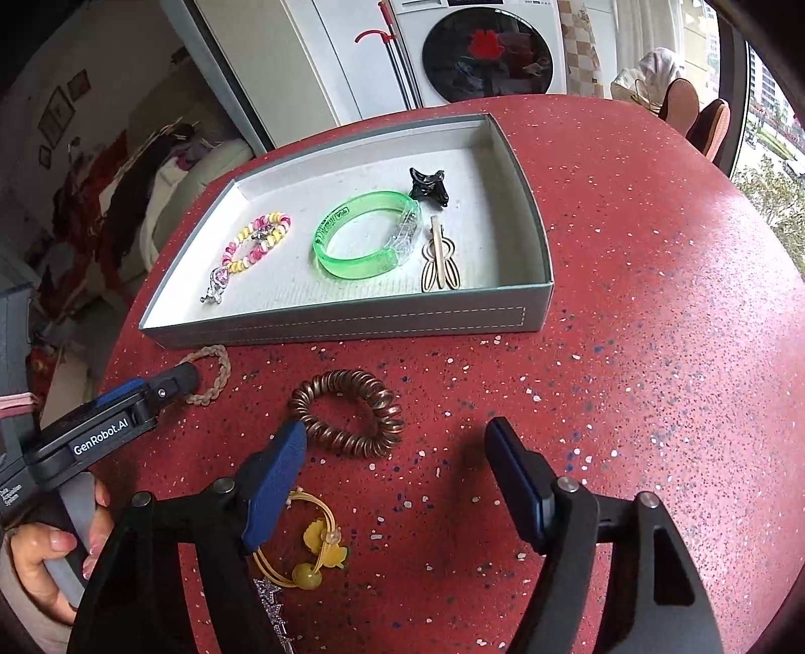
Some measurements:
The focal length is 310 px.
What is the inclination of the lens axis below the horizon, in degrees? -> 54 deg
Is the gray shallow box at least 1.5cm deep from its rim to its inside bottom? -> yes
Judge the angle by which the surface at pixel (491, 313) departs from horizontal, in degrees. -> 88 deg
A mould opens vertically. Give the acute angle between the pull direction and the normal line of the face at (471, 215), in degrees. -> 1 deg
